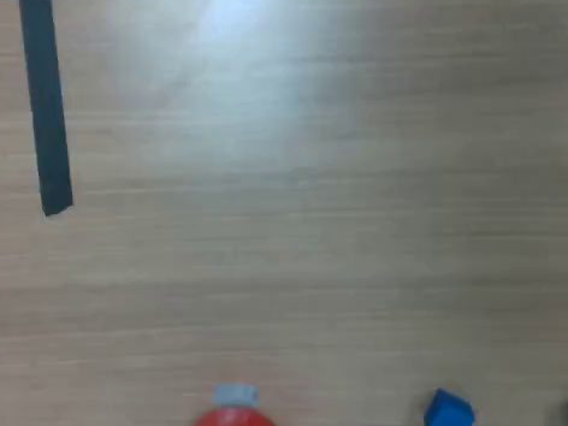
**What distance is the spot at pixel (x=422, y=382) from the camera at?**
538 millimetres.

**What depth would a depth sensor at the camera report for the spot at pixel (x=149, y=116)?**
526 millimetres.

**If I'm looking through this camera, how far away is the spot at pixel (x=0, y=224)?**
549 millimetres.

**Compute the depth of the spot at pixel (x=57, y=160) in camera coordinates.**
538 millimetres.

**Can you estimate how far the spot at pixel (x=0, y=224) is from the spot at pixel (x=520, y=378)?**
395 millimetres.

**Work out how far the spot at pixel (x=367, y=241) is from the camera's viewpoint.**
525 millimetres.

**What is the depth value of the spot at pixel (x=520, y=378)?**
531 millimetres.

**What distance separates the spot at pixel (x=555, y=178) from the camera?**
506 millimetres.

